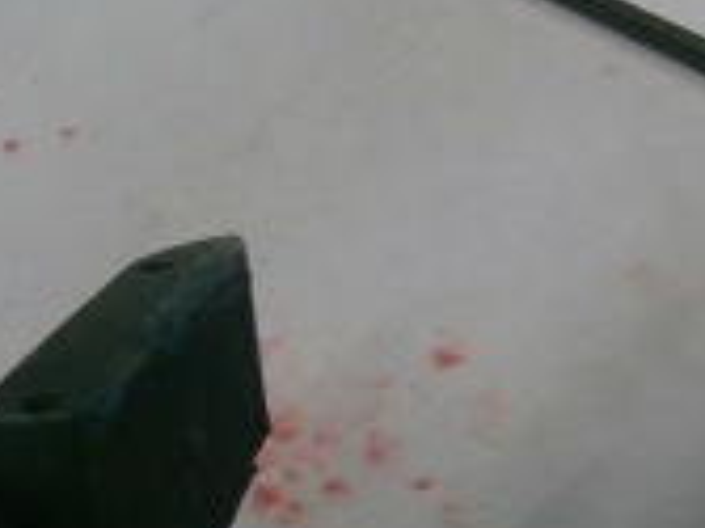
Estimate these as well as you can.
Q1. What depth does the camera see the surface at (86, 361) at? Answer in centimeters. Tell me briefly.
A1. The surface at (86, 361) appears at a camera distance of 8.5 cm.

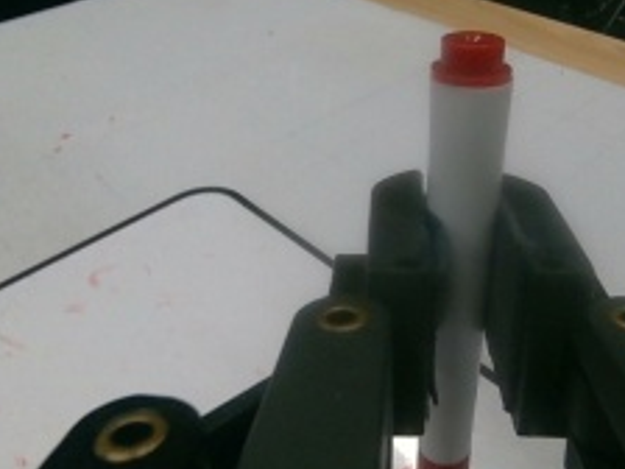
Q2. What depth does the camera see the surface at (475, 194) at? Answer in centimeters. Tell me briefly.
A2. The surface at (475, 194) appears at a camera distance of 8.6 cm.

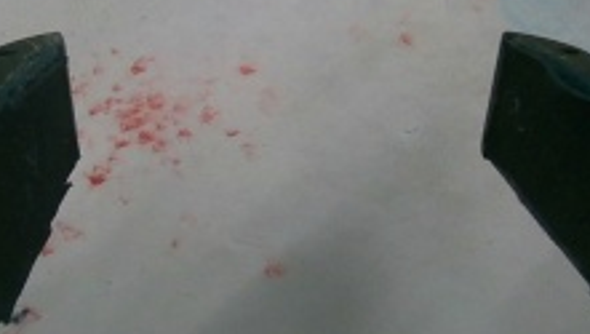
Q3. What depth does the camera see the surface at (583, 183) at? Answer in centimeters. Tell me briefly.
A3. The surface at (583, 183) appears at a camera distance of 9.1 cm.

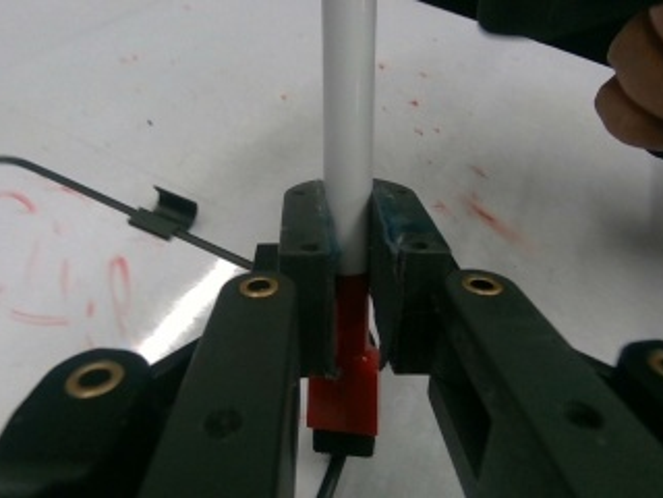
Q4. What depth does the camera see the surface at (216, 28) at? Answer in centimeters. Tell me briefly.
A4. The surface at (216, 28) appears at a camera distance of 27.3 cm.

